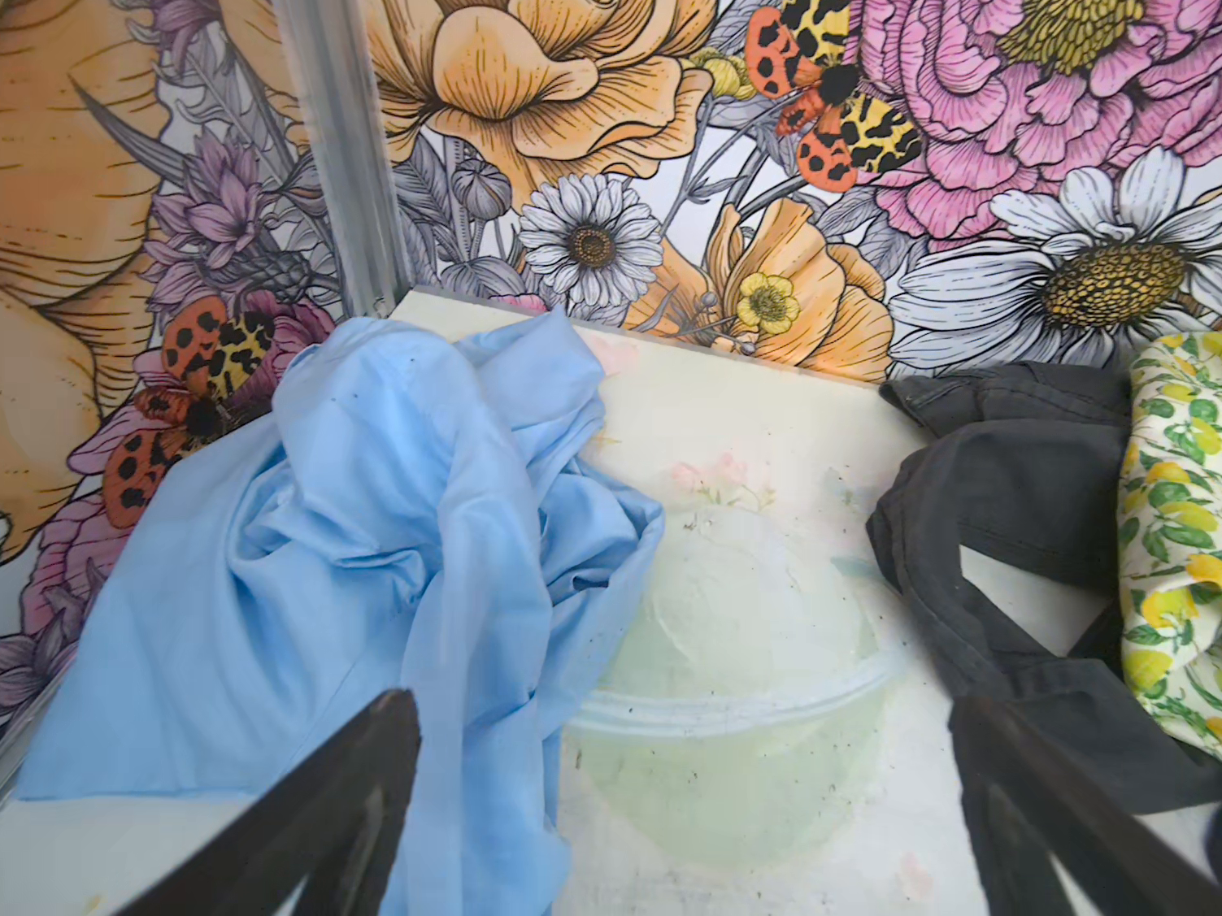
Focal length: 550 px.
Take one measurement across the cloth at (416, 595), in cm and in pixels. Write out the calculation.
Actual size ≈ 24.5 cm
Endpoints: (147, 511), (611, 656)
Size in the image = √((611 - 147)² + (656 - 511)²) = 486 px
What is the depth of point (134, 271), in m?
0.298
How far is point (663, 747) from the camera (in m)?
0.283
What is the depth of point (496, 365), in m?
0.334
